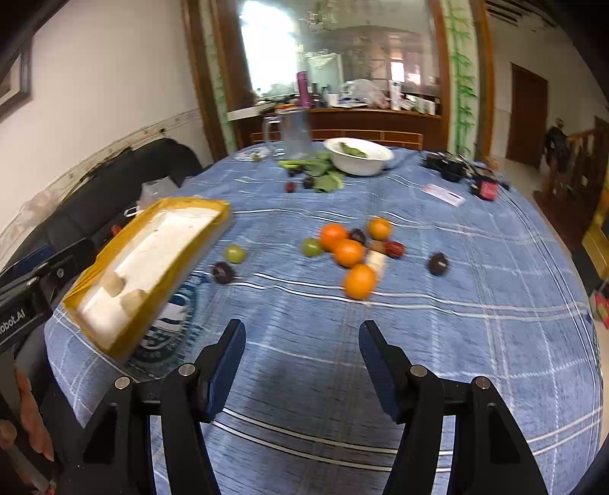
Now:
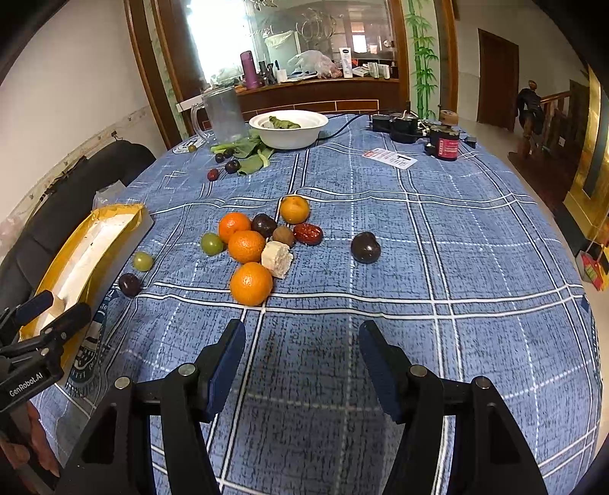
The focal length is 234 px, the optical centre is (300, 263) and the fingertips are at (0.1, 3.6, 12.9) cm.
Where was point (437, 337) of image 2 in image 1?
[488, 329]
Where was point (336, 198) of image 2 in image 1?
[408, 224]
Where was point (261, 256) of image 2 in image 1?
[365, 261]
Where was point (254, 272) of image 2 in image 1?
[367, 274]
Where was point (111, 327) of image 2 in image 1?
[202, 309]
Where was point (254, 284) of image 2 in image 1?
[367, 282]
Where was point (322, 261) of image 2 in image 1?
[406, 271]
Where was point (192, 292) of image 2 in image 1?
[296, 285]
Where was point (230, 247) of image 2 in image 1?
[337, 251]
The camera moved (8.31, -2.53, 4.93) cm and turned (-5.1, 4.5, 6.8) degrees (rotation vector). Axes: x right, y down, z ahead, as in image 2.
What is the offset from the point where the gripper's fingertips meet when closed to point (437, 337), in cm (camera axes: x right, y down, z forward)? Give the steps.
Match in image 1: (488, 329)
Lens distortion: too large to triangulate
Depth ≈ 14.7 cm
Right of the camera ≈ 10.2 cm
Down from the camera ≈ 5.5 cm
From the fingertips = (right, down, depth) − fingertips = (10.2, 5.5, 14.7) − (0.1, 3.6, 12.9) = (10.1, 1.9, 1.8) cm
Between the fingers? no
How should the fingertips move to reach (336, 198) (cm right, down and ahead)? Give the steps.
Match in image 1: (408, 224)
Lens distortion: too large to triangulate
Depth ≈ 27.9 cm
Right of the camera ≈ 4.4 cm
Down from the camera ≈ -8.0 cm
From the fingertips = (right, down, depth) − fingertips = (4.4, -8.0, 27.9) − (0.1, 3.6, 12.9) = (4.3, -11.6, 15.0) cm
Between the fingers? no
